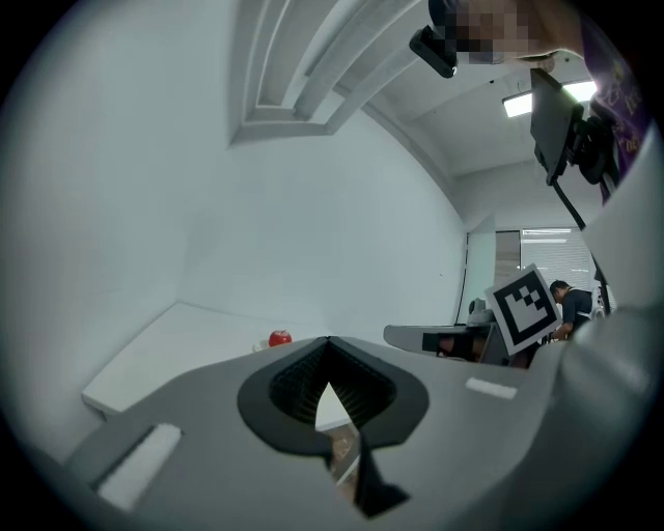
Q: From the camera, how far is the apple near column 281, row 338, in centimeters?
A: Looks like 50.8 centimeters.
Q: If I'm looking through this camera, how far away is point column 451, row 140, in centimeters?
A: Depth: 172.5 centimeters.
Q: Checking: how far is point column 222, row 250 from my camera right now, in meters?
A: Roughly 0.631 meters from the viewpoint.
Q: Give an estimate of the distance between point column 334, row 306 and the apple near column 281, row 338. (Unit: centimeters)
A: Around 46.3 centimeters.
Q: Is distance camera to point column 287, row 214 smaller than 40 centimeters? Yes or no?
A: no
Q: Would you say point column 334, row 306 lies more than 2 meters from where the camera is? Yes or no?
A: no
